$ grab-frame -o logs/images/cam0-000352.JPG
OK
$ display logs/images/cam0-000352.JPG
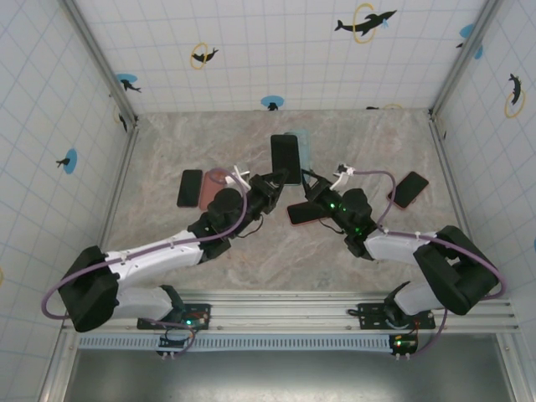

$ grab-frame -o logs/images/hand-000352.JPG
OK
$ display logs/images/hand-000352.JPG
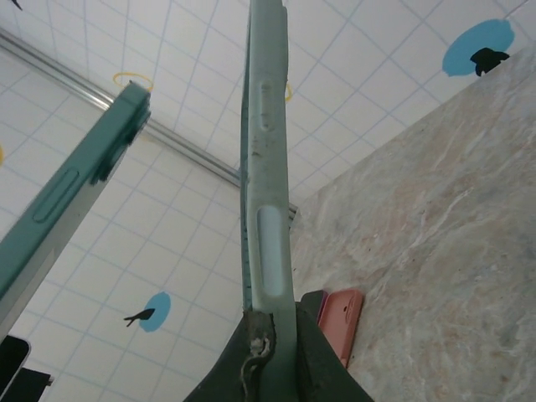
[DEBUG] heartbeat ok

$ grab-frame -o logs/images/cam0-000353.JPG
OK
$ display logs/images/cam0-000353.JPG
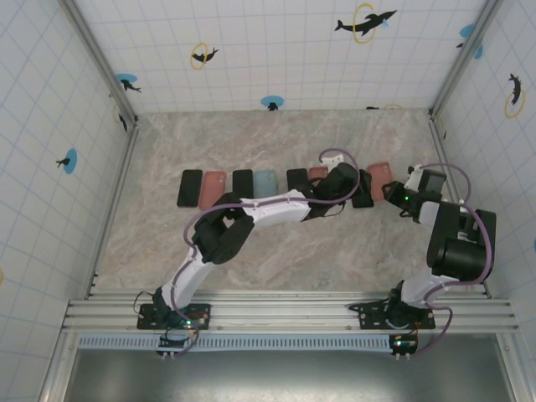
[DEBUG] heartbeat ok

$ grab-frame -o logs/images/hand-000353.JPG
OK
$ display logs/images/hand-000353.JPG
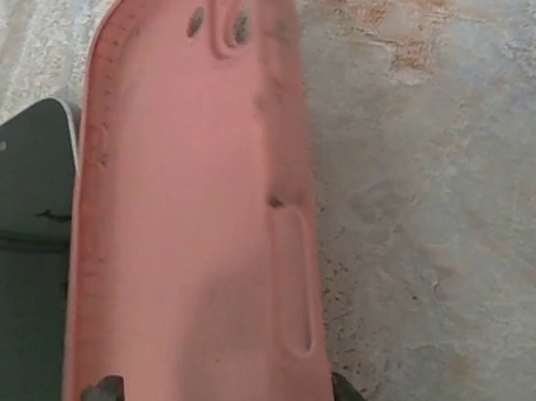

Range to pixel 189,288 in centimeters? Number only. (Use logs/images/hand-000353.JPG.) 11.0
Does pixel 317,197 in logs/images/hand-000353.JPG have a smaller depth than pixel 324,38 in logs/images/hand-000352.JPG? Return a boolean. True
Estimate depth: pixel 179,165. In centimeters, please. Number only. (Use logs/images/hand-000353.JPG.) 12.0
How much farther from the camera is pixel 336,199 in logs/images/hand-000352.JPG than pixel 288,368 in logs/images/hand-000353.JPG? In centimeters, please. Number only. 58.5
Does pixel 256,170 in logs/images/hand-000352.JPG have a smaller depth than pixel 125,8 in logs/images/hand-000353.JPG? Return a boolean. True
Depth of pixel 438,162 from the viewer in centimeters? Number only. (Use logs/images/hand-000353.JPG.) 12.5
